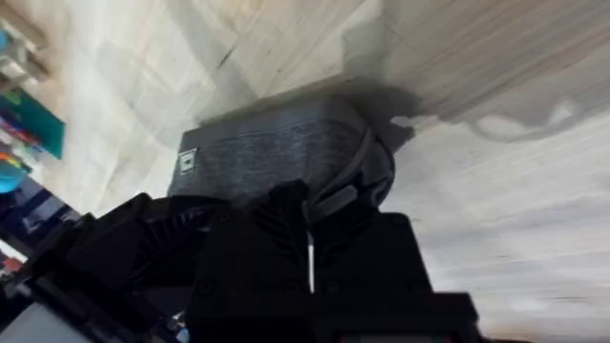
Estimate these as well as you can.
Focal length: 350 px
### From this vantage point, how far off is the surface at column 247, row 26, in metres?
I'd estimate 0.245 metres.

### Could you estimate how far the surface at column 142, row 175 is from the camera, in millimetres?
The surface at column 142, row 175 sits about 519 millimetres away.

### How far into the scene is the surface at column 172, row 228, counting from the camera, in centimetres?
22.3 centimetres, roughly.

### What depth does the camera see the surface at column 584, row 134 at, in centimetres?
Close to 19.7 centimetres.

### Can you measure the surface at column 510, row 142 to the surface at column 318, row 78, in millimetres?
They're about 133 millimetres apart.

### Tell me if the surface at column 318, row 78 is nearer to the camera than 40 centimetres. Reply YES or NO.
YES

